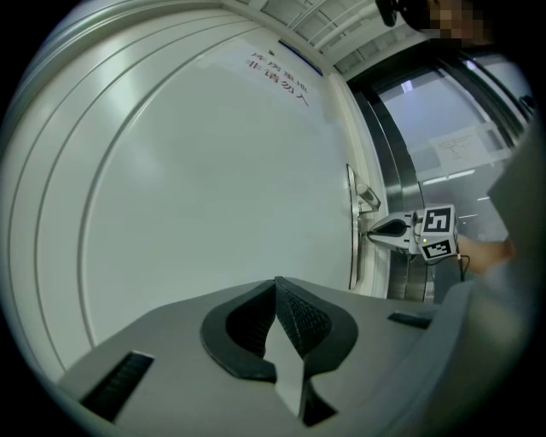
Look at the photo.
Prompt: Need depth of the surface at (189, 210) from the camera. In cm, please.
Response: 10.9 centimeters

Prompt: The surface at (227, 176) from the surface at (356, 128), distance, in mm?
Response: 569 millimeters

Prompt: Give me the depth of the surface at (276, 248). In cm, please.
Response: 15.9 centimeters

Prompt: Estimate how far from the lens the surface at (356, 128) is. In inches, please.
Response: 16.3 inches

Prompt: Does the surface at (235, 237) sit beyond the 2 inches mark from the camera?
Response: yes

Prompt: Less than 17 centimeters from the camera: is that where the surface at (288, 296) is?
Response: yes

